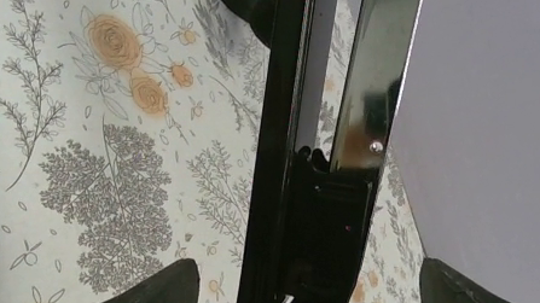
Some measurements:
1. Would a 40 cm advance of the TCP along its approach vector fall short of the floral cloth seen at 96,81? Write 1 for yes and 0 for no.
0
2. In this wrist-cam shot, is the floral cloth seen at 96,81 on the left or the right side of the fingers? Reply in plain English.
Left, that's it.
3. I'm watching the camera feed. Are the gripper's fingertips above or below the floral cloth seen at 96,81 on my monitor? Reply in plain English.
In the picture, the gripper's fingertips are below the floral cloth seen at 96,81.
